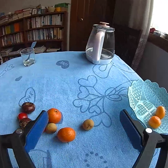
[INFO] distance the small tan fruit at 88,124 to the orange at 66,134: 2.2 inches
[INFO] the small tan fruit at 88,124 grip opening: 1.1 inches
[INFO] closer: the orange at 66,134 or the worktop at 69,81: the orange
[INFO] the tomato at 22,115 distance from viewpoint: 7.8 inches
